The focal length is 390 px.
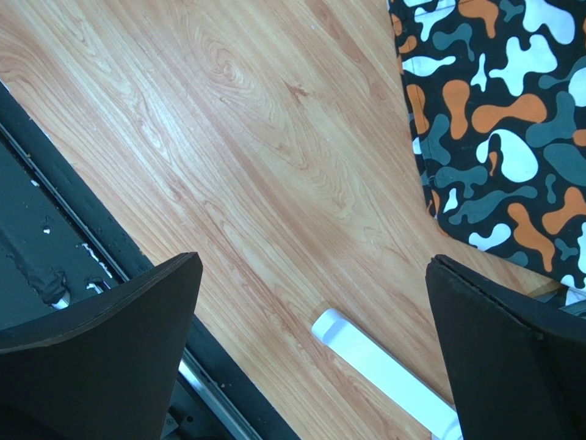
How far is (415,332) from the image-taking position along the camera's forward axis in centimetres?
37.1

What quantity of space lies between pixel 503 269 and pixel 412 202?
11.1 centimetres

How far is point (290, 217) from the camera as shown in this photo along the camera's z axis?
36.6 centimetres

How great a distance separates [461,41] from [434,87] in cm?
4.5

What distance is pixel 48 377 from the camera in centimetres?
6.9

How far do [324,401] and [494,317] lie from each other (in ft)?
1.059

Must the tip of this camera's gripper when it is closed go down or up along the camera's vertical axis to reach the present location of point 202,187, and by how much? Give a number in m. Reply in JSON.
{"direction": "up", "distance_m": 0.046}

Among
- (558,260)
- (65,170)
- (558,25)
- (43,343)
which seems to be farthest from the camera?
(65,170)

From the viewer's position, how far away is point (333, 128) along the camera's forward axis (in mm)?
360

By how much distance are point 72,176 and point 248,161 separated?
16.1cm

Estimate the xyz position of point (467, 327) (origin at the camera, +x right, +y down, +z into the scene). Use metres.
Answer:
(0.049, 0.030, 0.107)

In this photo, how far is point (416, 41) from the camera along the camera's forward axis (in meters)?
0.350

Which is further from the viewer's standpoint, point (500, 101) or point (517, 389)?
point (500, 101)

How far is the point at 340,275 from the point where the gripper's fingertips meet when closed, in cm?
22.5

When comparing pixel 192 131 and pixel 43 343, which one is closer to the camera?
pixel 43 343

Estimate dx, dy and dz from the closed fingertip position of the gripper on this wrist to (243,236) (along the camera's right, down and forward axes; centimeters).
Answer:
(-5.2, -0.2, 21.7)

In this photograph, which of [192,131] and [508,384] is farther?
[192,131]

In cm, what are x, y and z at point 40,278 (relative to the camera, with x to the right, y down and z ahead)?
(-22.9, 5.3, 36.7)

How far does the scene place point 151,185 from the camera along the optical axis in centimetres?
36.5

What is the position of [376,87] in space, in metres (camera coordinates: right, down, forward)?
(0.078, -0.122, 0.358)

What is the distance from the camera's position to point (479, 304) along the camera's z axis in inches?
3.89

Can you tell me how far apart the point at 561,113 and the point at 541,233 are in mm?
103

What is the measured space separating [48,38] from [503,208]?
17.10 inches

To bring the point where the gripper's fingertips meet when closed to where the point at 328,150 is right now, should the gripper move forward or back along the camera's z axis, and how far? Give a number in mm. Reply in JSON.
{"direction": "forward", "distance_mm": 212}

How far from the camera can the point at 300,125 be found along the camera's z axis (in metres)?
0.361

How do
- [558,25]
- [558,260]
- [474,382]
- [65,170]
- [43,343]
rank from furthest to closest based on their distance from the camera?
[65,170]
[558,260]
[558,25]
[474,382]
[43,343]

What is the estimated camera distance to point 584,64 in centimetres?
29.4
